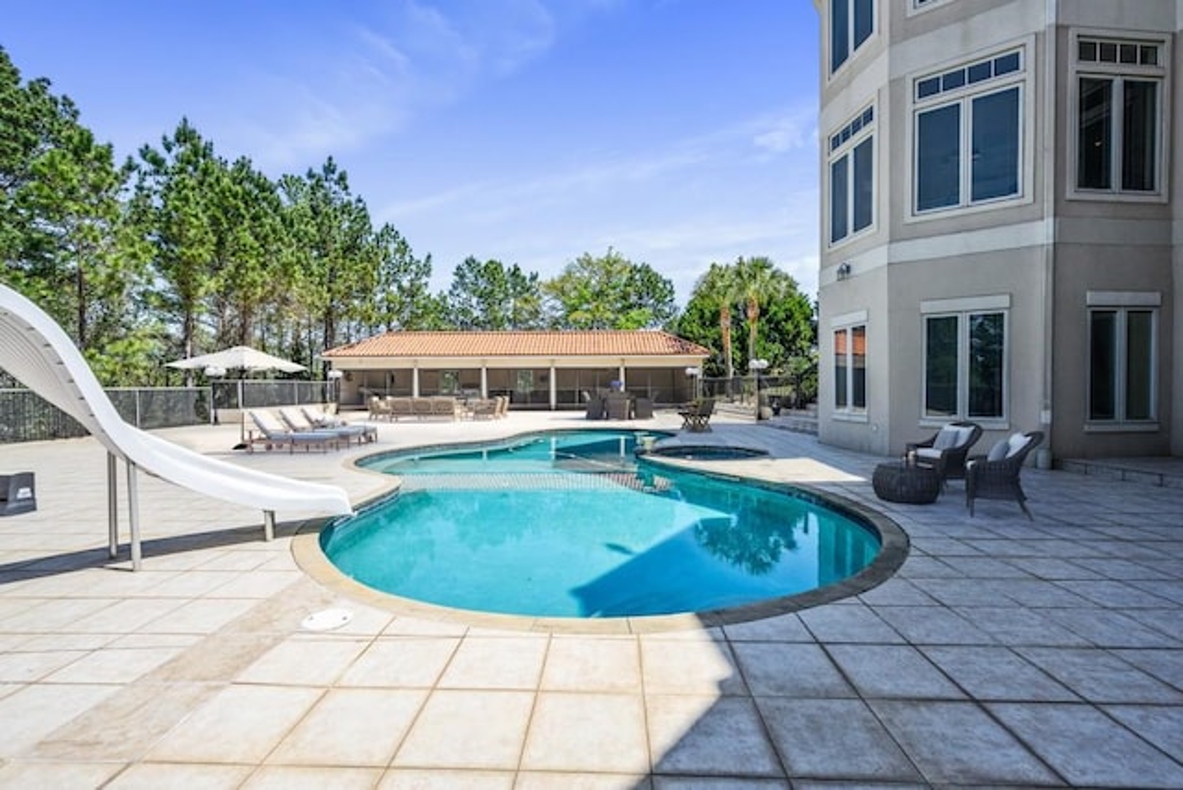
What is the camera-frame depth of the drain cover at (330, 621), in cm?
372.5
